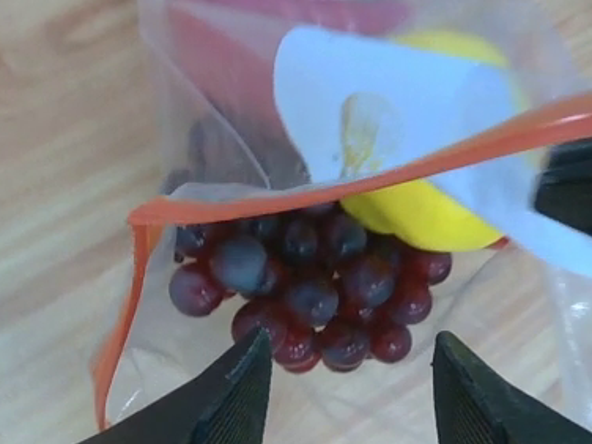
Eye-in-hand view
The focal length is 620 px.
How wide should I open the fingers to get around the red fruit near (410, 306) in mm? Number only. 18
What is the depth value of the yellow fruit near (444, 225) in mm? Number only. 201
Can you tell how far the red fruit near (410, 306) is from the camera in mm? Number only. 255
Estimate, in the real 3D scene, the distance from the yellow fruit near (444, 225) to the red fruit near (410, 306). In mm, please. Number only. 62
